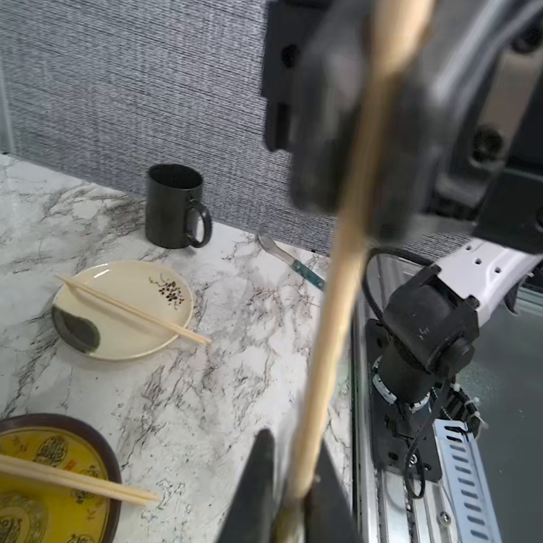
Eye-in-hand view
Q: how wide the black mug seen at (175, 208) is?
A) 4.4 cm
B) 8.4 cm
A: B
Q: How much length does the black mug seen at (175, 208) have?
A) 11.8 cm
B) 17.6 cm
C) 8.0 cm
D) 26.1 cm
A: A
Q: What depth does the camera see the black mug seen at (175, 208) at?
A) 49.7 cm
B) 99.1 cm
C) 139.9 cm
D) 70.2 cm
A: A
Q: What's the length of the vector from the black mug seen at (175, 208) to the small cream plate seen at (143, 283)?
A) 10.7 cm
B) 7.2 cm
A: A
